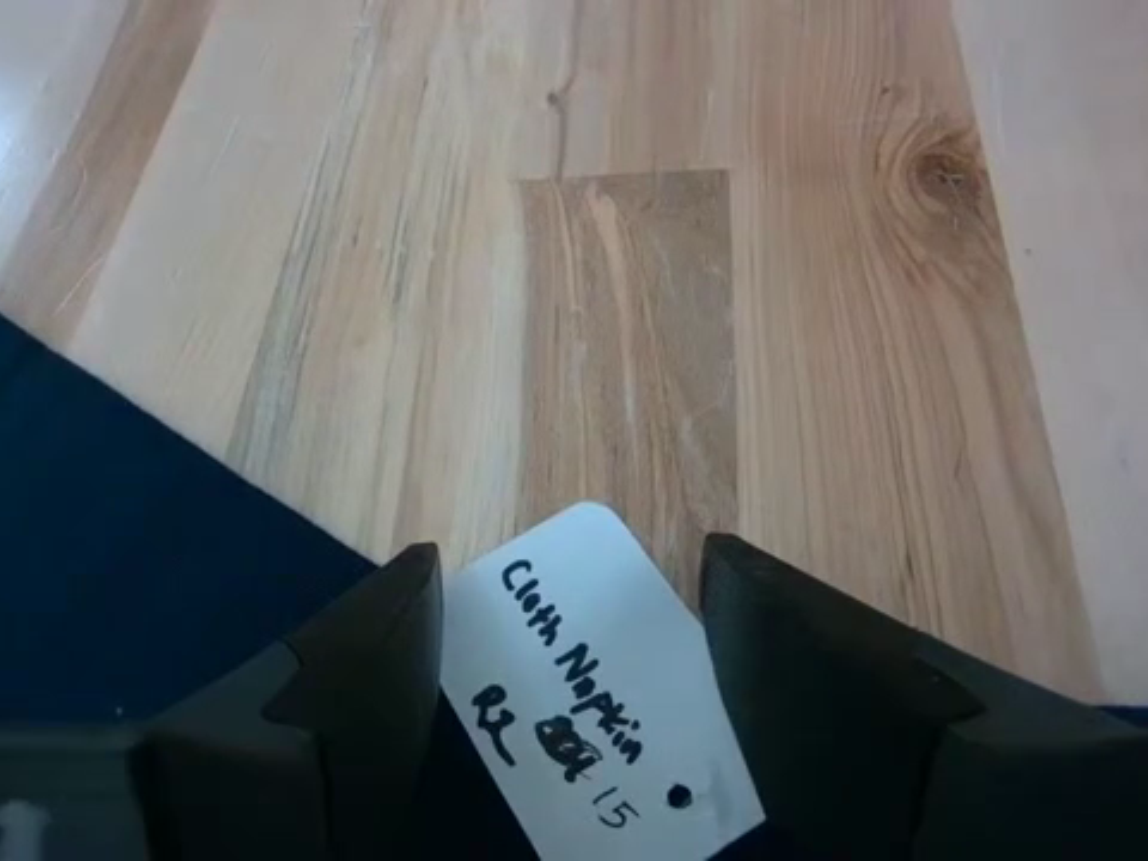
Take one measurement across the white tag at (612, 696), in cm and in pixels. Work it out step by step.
Actual size ≈ 3.2 cm
Endpoints: (489, 767), (705, 644)
Size in the image = √((705 - 489)² + (767 - 644)²) = 249 px
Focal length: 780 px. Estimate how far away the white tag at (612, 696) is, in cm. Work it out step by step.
Distance = focal length · actual size / size in the image = 780 · 3.2 / 249 = 10.0 cm
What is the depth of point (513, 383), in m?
0.136
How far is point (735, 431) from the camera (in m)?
0.123
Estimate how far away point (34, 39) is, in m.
0.225
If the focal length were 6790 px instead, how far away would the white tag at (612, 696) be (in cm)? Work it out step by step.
Distance = focal length · actual size / size in the image = 6790 · 3.2 / 249 = 87.3 cm
